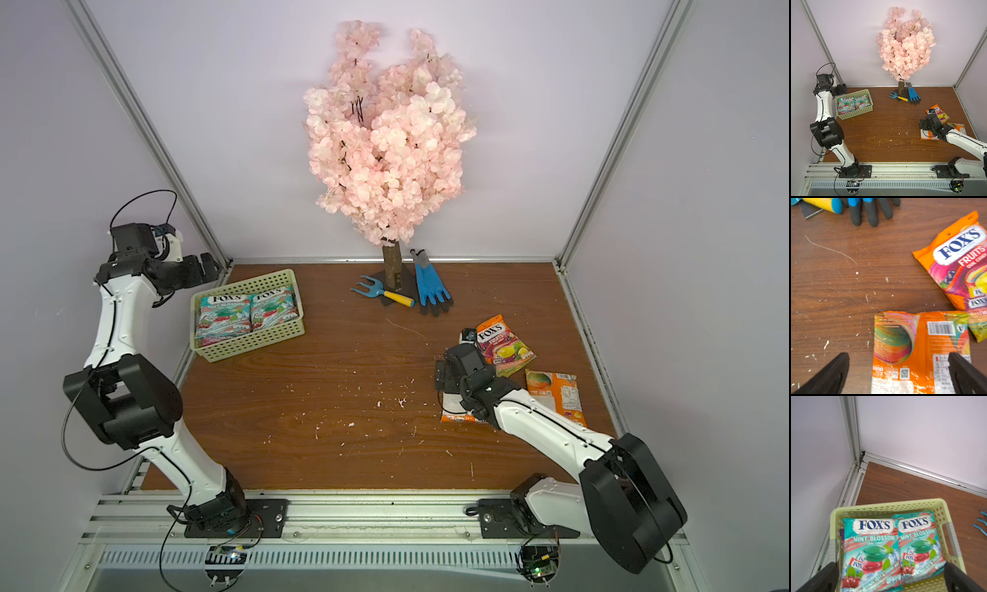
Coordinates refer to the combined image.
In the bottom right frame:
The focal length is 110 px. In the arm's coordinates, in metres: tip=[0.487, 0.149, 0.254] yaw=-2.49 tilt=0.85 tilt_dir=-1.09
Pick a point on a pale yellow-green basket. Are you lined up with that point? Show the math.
Pale yellow-green basket: at (885, 504)
Going straight down, the gripper lands at: (876, 552)
Offset right in the image ≈ 0.020 m
Offset up in the image ≈ 0.102 m
Image right, in the arm's axes = (cos(yaw), sin(yaw)) = (cos(-2.49), sin(-2.49)) = (-0.795, -0.606)
Image up, in the arm's axes = (-sin(yaw), cos(yaw)) = (0.606, -0.795)
Move = offset right × image right + offset up × image up = 0.020 × (-0.795, -0.606) + 0.102 × (0.606, -0.795) = (0.046, -0.093) m
Goal = tip + move = (0.487, 0.149) + (0.046, -0.093) = (0.533, 0.056) m
Length of the move = √(0.046² + (-0.093)²) = 0.104 m
Lined up (within 0.02 m)? 0.104 ≥ 0.02, so no
